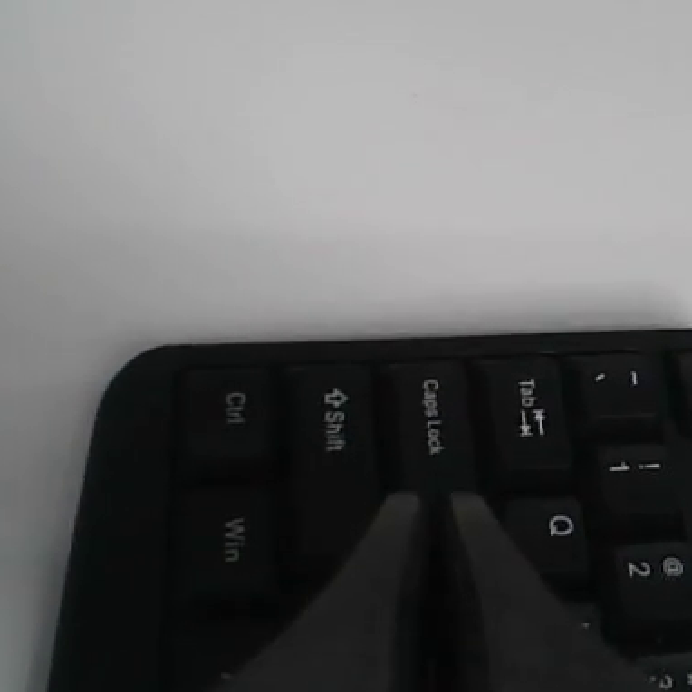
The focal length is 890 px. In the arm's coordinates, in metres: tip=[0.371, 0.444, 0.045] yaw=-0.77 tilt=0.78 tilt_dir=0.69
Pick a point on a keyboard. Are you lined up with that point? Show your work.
Keyboard: at (643, 462)
Going straight down, the gripper lands at: (391, 649)
Error right in the image ≈ 0.045 m
Error up in the image ≈ 0.033 m
Image right, in the arm's axes = (cos(yaw), sin(yaw)) = (cos(-0.77), sin(-0.77)) = (0.718, -0.696)
Image up, in the arm's axes = (-sin(yaw), cos(yaw)) = (0.696, 0.718)
Move = error right × image right + error up × image up = 0.045 × (0.718, -0.696) + 0.033 × (0.696, 0.718) = (0.055, -0.008) m
Target = tip + move = (0.371, 0.444) + (0.055, -0.008) = (0.426, 0.436) m
Distance to move = √(0.055² + (-0.008)²) = 0.056 m
Lined up (within 0.02 m)? 0.056 ≥ 0.02, so no
